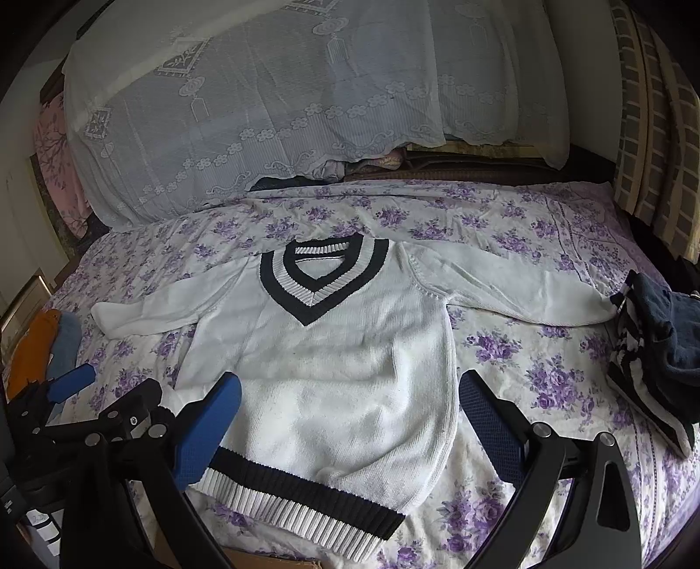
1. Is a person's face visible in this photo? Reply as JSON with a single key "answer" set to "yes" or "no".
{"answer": "no"}
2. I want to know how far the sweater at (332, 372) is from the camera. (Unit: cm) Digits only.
27.7
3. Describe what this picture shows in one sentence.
A white knitted V-neck sweater with black stripes is spread out on a bed with a purple floral sheet, with black and blue gripper parts in the foreground and folded clothes off to the side.
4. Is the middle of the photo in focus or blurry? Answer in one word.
Focused
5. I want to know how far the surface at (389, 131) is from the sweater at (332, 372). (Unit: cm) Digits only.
63.0
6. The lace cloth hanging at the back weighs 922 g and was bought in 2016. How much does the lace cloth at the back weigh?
922 g
